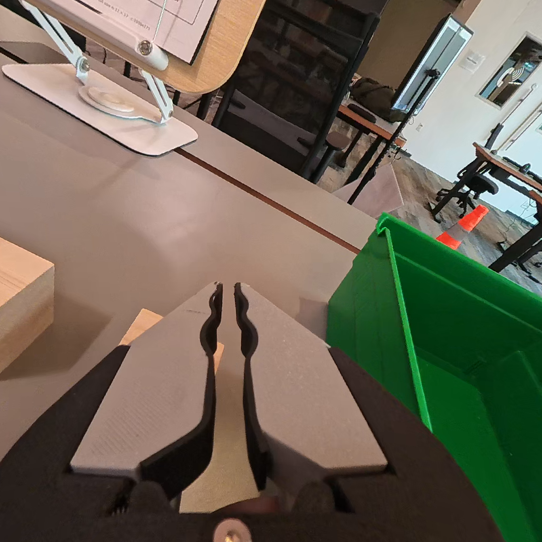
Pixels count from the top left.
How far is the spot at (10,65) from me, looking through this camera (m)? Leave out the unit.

0.421

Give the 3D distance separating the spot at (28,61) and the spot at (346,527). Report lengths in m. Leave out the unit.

0.647

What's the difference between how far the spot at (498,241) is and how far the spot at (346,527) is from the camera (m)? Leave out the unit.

4.725

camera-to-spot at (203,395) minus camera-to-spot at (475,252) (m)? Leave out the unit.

-3.893

